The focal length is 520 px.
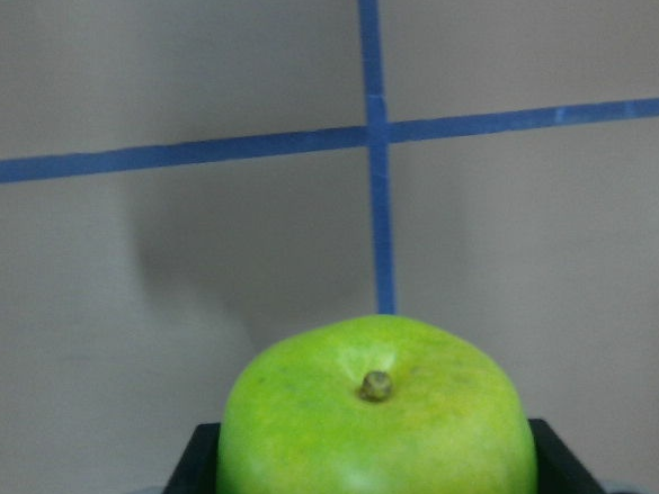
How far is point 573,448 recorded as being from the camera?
0.944 feet

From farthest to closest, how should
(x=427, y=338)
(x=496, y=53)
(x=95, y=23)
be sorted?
(x=496, y=53) > (x=95, y=23) > (x=427, y=338)

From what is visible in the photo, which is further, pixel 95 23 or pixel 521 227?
pixel 521 227

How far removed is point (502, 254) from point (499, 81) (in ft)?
0.284

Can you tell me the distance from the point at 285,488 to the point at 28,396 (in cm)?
16.5

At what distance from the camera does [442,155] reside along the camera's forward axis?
0.257 metres

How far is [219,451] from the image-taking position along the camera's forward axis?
0.458 feet

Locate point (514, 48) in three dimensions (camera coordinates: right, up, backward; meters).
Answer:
(0.092, 0.098, -0.260)

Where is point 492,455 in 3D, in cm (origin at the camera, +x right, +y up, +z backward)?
(3.9, -5.0, -12.5)

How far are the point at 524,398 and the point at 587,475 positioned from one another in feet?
0.561

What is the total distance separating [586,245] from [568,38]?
107 millimetres

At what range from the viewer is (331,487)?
11.7 cm

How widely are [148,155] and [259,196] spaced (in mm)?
52

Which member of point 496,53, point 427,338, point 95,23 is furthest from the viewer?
point 496,53

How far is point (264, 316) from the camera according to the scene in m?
0.246

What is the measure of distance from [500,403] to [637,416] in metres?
0.207

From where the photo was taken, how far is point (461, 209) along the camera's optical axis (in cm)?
26.2

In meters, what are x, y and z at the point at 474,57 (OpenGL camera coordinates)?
(0.071, 0.092, -0.256)

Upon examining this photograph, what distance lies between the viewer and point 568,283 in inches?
10.92

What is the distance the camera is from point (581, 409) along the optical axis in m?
0.287

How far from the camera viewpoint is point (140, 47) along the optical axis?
0.225 meters

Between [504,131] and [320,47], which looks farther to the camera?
[504,131]

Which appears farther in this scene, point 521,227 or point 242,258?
point 521,227
